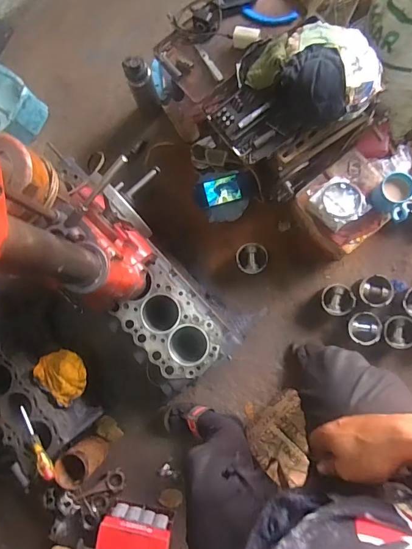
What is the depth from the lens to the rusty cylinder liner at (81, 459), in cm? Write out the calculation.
Edge pixels: (57, 484), (105, 439)
True span across the line of sight ≈ 19.7 cm
Span in the image = √((105 − 57)² + (484 − 439)²) = 66 px
Focal length ≈ 400 px
Distance = focal length × true span ÷ span in the image = 400 × 19.7 ÷ 66 = 119.4 cm
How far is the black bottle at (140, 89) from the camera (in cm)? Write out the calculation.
Edge pixels: (131, 56), (152, 116)
True span across the line of sight ≈ 19.9 cm
Span in the image = √((152 − 131)² + (116 − 56)²) = 64 px
Distance = focal length × true span ÷ span in the image = 400 × 19.9 ÷ 64 = 124.4 cm
